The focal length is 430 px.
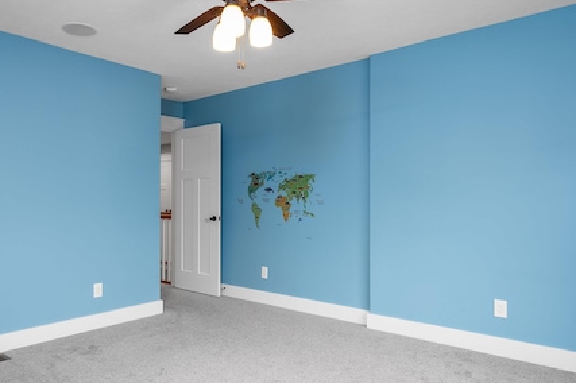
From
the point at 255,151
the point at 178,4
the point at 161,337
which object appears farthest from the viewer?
the point at 255,151

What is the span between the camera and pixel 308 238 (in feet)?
14.6

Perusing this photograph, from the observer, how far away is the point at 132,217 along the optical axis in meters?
4.03

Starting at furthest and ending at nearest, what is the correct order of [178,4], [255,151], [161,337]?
1. [255,151]
2. [161,337]
3. [178,4]

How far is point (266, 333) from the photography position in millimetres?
3605

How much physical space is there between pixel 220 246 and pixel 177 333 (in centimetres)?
163

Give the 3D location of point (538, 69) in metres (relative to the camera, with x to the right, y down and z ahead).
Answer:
(1.71, -0.83, 3.25)

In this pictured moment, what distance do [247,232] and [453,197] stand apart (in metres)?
2.29

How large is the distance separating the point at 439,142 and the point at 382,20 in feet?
3.46

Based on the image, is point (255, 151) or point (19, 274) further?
point (255, 151)

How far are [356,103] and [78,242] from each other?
2825 mm

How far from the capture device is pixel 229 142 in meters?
5.14

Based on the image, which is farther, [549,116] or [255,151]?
[255,151]

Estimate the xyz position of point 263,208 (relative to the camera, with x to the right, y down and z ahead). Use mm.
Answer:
(-288, 197, 4796)

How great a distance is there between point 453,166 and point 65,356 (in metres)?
3.30

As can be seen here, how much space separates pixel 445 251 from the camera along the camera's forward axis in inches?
140

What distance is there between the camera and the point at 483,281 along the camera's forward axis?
11.1ft

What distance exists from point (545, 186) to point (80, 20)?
11.4ft

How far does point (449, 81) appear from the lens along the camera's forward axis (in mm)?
3599

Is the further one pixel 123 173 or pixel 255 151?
pixel 255 151

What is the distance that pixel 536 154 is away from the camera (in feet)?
10.6

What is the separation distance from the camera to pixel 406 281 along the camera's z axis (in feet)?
12.2

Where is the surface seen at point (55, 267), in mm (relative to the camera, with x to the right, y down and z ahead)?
(-1954, 638, 3360)
